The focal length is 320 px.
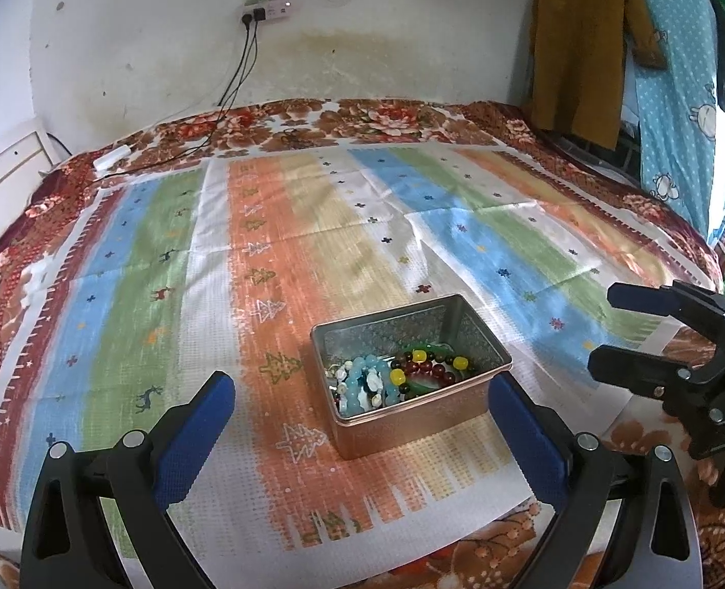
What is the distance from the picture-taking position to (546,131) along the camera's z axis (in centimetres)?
98.8

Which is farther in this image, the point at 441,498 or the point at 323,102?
the point at 323,102

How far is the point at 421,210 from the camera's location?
540 mm

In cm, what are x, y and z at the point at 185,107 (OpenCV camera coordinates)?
(-62.7, -66.0, 83.8)

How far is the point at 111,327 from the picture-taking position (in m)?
0.300

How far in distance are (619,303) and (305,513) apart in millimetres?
271

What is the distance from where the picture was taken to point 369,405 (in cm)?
26.1

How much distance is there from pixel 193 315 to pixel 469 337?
299mm

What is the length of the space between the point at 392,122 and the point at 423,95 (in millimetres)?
299

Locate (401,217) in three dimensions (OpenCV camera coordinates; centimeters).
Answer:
(6.5, -13.0, 51.7)

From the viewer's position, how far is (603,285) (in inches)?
16.09

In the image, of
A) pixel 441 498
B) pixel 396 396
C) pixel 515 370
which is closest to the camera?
pixel 441 498

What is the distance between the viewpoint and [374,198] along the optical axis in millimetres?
569

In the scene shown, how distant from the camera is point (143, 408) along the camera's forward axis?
9.10 inches

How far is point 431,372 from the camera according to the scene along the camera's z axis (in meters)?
0.282

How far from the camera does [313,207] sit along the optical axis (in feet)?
1.749

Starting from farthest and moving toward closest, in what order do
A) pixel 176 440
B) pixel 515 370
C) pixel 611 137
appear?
1. pixel 611 137
2. pixel 515 370
3. pixel 176 440

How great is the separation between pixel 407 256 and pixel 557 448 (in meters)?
0.385

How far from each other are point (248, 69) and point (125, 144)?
1.671 ft

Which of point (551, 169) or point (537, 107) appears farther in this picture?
point (537, 107)

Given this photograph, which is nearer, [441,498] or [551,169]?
[441,498]

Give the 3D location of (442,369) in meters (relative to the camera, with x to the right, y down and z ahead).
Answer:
(0.074, 0.070, 0.282)

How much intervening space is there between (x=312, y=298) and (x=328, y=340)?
0.116 m
